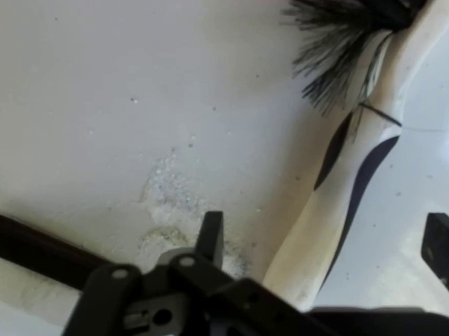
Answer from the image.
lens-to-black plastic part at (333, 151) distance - 172 mm
